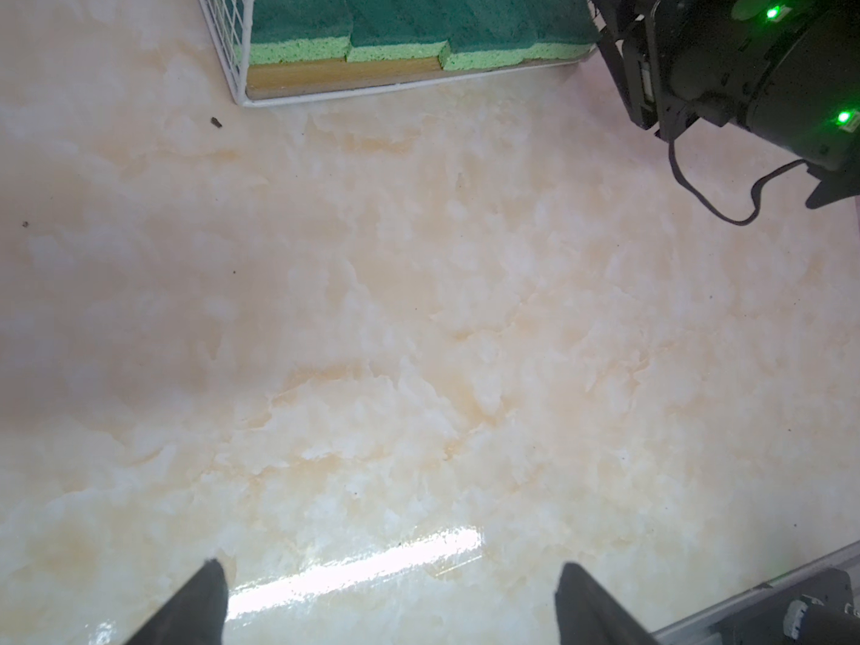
How much higher or lower than the tool line is the green sponge located at [300, 18], as seen by the wrist camera?
A) down by 14.0cm
B) up by 14.0cm

B)

How far do the fingertips need to slide left or right to match up with the green sponge located at [300, 18]?
A) right by 5.0cm
B) left by 5.0cm

B)

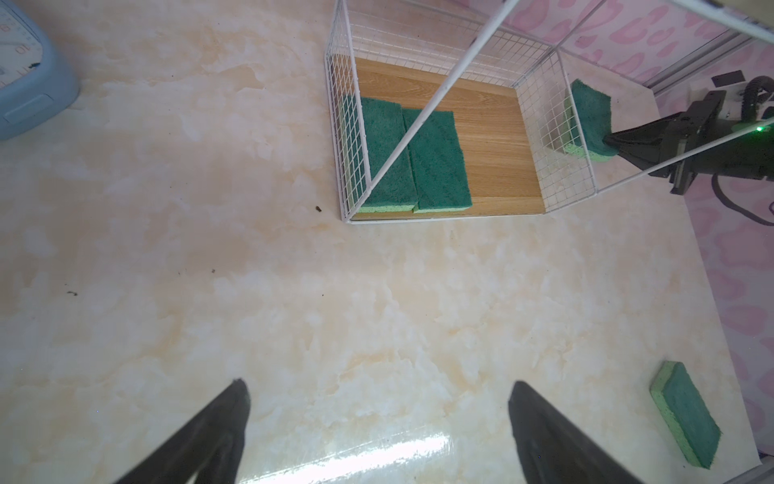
How much higher or lower than the tool line is the green sponge located at [436, 157], as seen by the wrist camera?
A) down by 2.8cm
B) up by 2.8cm

B)

How far do the fingertips need to slide left or right to match up with the green sponge located at [436, 157]?
A) left by 6.5cm
B) right by 6.5cm

B)

